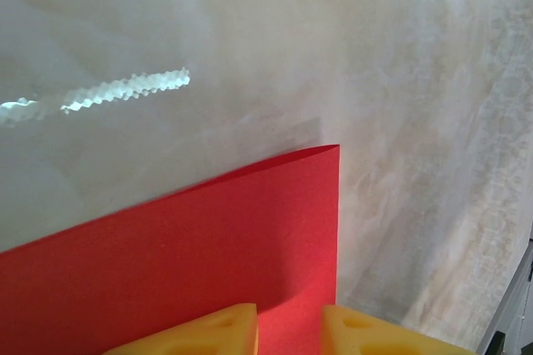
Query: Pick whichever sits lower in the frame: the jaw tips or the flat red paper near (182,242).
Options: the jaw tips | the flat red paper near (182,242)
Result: the jaw tips
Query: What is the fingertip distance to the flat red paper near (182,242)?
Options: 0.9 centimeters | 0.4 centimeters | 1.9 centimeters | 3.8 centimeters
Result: 3.8 centimeters
